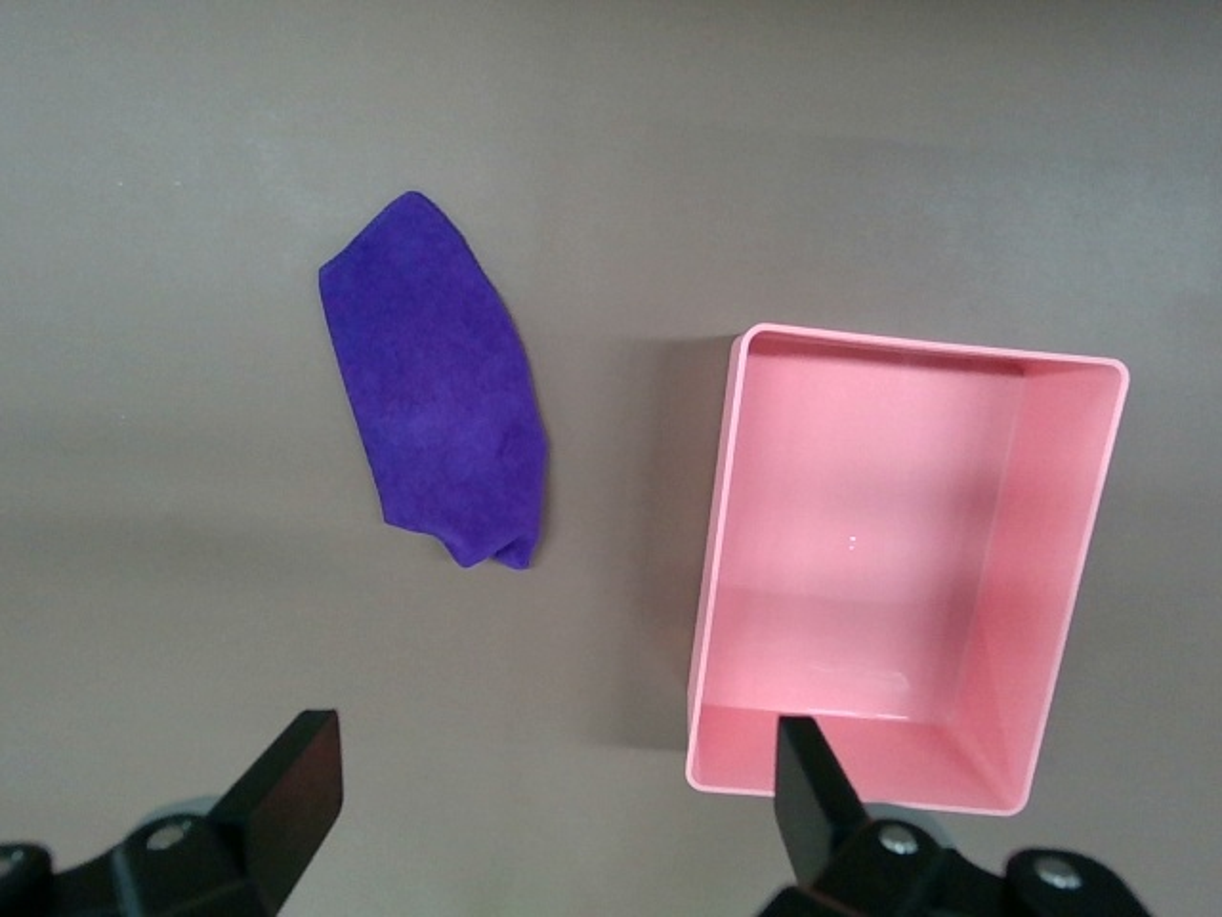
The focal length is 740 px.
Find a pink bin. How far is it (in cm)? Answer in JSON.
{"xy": [905, 495], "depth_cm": 56.4}
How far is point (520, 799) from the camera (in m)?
0.626
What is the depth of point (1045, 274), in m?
0.532
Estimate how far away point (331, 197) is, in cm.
52.6
